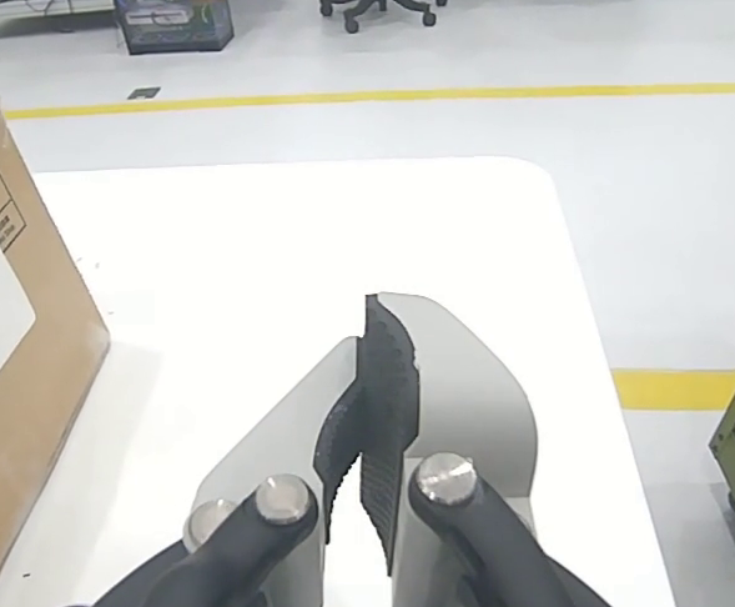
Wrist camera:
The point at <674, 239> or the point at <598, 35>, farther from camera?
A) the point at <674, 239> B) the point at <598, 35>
B)
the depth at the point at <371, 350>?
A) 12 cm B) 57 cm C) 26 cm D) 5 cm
A)
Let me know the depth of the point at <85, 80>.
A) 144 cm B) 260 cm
B)
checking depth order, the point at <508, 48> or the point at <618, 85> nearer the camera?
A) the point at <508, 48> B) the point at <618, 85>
B)
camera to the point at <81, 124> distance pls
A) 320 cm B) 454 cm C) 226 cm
C)
